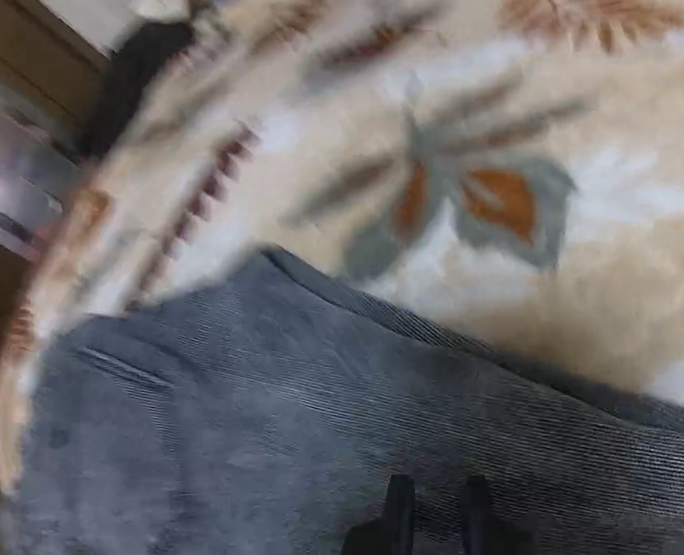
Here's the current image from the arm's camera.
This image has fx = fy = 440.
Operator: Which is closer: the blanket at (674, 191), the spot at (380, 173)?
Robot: blanket at (674, 191)
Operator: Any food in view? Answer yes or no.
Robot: no
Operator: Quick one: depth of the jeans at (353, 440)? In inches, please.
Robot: 5.5
